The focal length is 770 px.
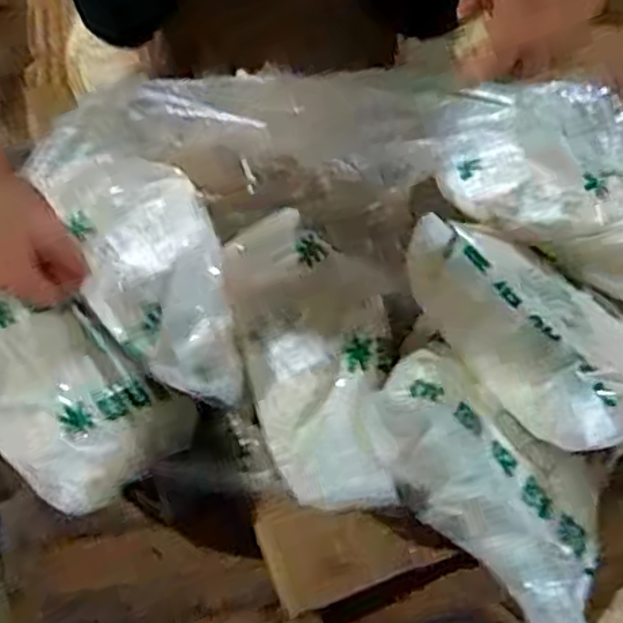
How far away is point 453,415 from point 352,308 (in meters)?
0.13

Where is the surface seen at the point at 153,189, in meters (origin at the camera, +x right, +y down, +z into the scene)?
(-0.135, -0.104, 0.656)

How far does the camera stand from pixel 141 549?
75.0cm

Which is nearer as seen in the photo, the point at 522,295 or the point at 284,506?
the point at 522,295

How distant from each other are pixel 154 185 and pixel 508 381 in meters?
0.33

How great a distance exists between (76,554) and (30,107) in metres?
0.47

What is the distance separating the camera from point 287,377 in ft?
1.98

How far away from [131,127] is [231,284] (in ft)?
0.51

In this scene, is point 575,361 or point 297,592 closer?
point 575,361

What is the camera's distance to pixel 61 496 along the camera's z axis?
600mm

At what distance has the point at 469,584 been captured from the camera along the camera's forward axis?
0.74 m

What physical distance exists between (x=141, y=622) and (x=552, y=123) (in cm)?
56.7

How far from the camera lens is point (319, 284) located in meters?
0.63

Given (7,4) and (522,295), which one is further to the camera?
(7,4)

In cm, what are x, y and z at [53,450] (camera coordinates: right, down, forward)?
(-20.4, 11.0, 60.3)

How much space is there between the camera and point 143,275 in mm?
618

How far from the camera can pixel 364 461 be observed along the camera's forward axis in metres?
0.57

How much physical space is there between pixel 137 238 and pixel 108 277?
0.04 metres

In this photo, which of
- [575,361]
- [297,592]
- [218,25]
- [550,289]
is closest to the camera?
[575,361]

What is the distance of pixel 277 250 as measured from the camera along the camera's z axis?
2.047 feet

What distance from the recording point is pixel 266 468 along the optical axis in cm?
74.0

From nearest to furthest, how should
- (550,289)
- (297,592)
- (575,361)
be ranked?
(575,361) < (550,289) < (297,592)

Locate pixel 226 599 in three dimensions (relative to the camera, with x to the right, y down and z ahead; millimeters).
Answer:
(-82, 275, 738)
